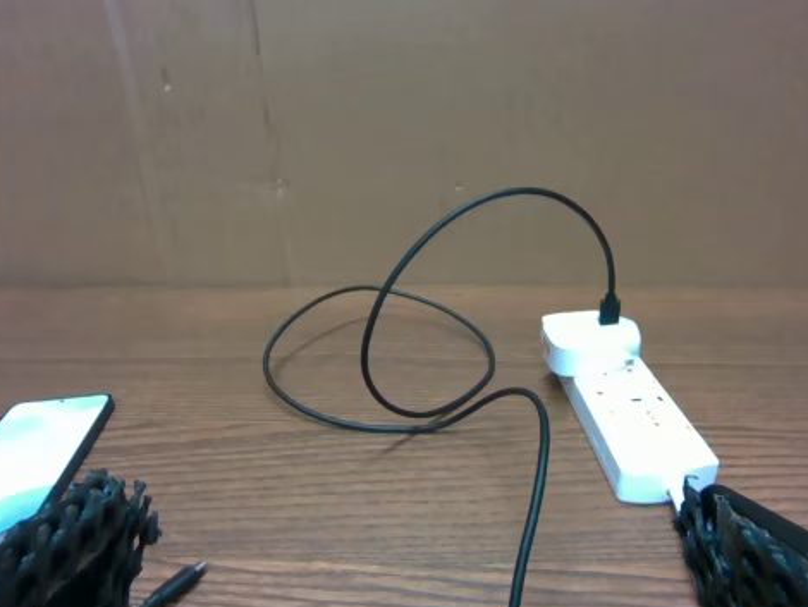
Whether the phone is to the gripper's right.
no
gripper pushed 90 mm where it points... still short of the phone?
yes
